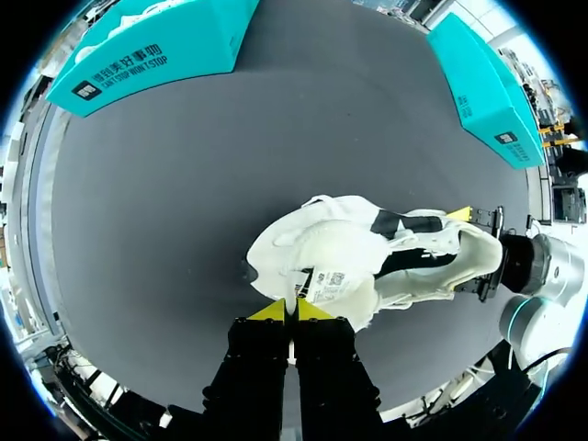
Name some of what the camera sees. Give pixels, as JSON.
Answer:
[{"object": "shoe", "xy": [386, 258]}]

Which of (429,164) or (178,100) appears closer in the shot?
(178,100)

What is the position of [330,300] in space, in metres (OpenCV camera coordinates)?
(0.025, 0.050, 0.121)

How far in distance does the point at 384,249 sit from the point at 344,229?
0.037 metres

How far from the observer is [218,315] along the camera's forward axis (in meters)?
0.217

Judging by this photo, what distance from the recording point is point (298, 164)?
213 millimetres

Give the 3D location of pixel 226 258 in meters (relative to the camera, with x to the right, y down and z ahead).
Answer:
(-0.076, 0.039, 0.213)

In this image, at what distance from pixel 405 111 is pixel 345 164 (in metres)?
0.148

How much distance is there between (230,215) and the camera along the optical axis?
0.211 metres

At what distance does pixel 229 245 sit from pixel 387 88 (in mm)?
318

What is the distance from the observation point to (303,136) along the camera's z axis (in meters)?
0.212

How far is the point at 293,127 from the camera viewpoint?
0.210 metres

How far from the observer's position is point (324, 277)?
4.71 inches

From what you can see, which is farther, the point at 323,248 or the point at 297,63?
the point at 297,63

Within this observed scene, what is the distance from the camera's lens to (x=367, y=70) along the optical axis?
21.2 centimetres

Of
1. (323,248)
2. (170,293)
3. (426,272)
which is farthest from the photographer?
(170,293)

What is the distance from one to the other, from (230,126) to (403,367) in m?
0.492

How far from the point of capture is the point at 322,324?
0.081 metres
